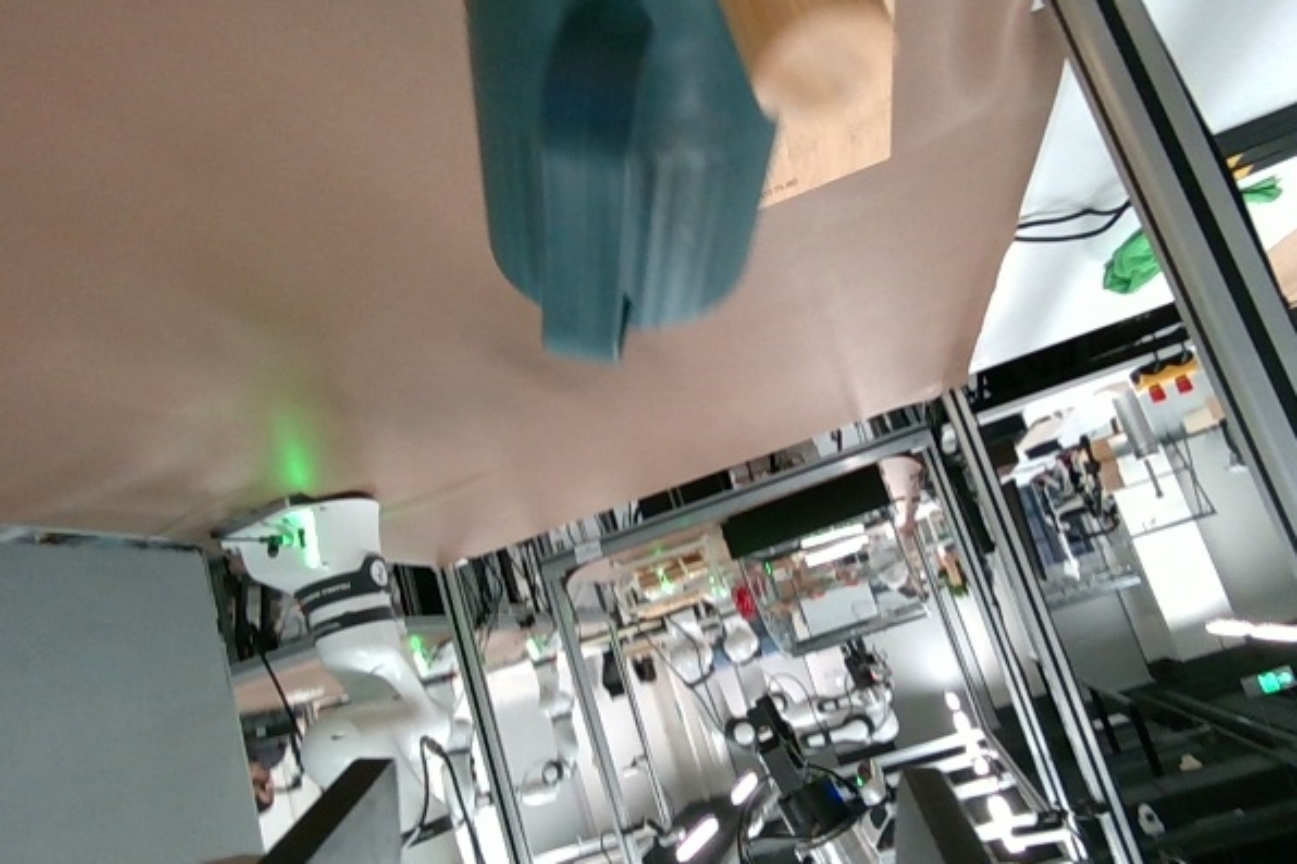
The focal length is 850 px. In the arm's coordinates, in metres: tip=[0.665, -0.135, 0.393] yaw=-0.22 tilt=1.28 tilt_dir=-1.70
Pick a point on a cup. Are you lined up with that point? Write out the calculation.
Cup: at (621, 146)
Spot straight below the gripper: above the image
Offset right in the image ≈ 0.036 m
Offset up in the image ≈ 0.018 m (measured parallel to the ground, though from here the point appears below the landing spot)
Image right, in the arm's axes = (cos(yaw), sin(yaw)) = (cos(-0.22), sin(-0.22)) = (0.976, -0.218)
Image up, in the arm's axes = (-sin(yaw), cos(yaw)) = (0.218, 0.976)
Move = offset right · image right + offset up · image up = 0.036 · (0.976, -0.218) + 0.018 · (0.218, 0.976) = (0.039, 0.010) m
Target = tip + move = (0.665, -0.135) + (0.039, 0.010) = (0.704, -0.125) m
Length of the move = √(0.039² + 0.010²) = 0.040 m
Lined up (within 0.02 m)? 0.040 ≥ 0.02, so no
